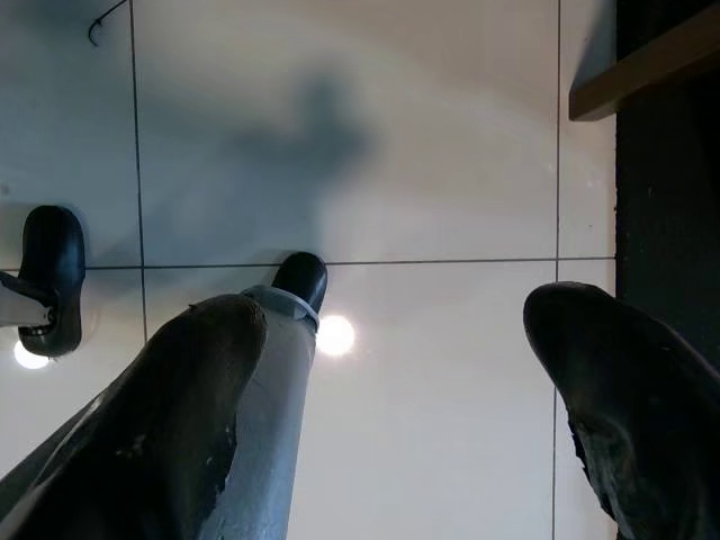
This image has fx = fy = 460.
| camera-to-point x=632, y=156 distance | 63 cm |
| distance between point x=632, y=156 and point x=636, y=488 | 69 cm |
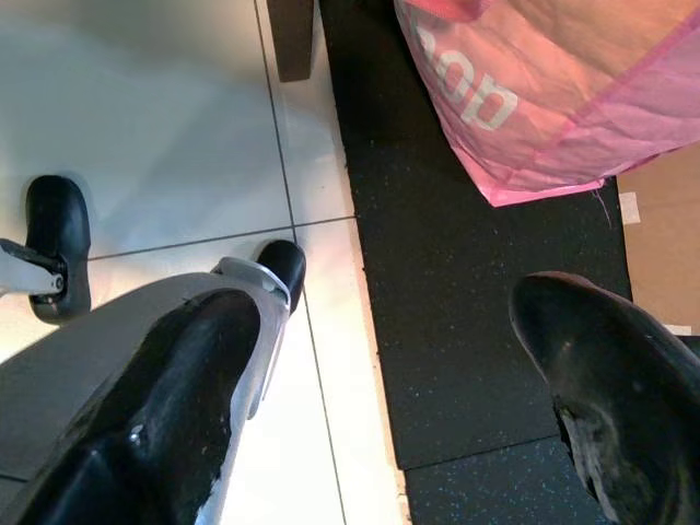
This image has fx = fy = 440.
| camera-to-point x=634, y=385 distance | 6 cm |
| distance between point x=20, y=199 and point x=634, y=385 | 67 cm |
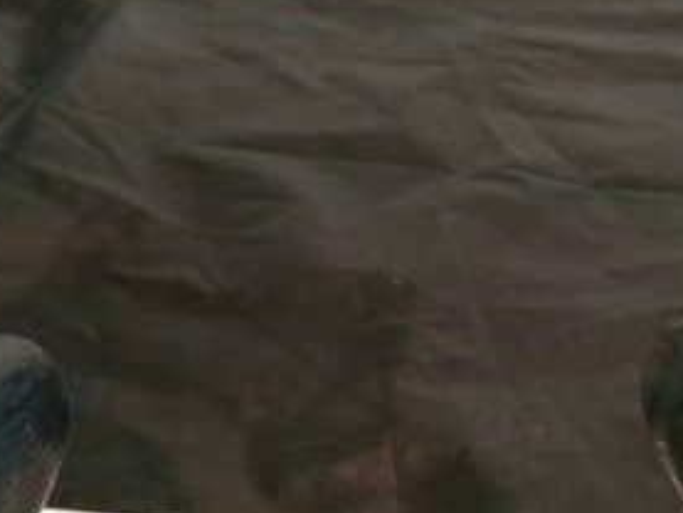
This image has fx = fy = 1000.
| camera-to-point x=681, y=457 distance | 10 cm |
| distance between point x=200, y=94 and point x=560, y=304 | 16 cm |
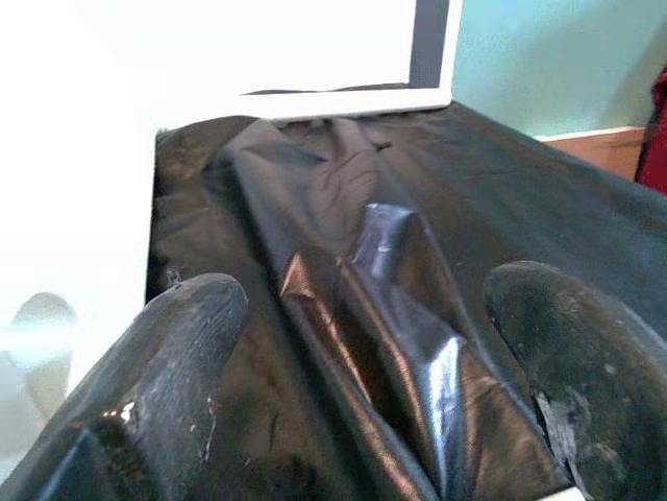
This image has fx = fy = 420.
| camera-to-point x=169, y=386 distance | 6 cm |
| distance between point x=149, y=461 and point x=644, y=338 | 7 cm |
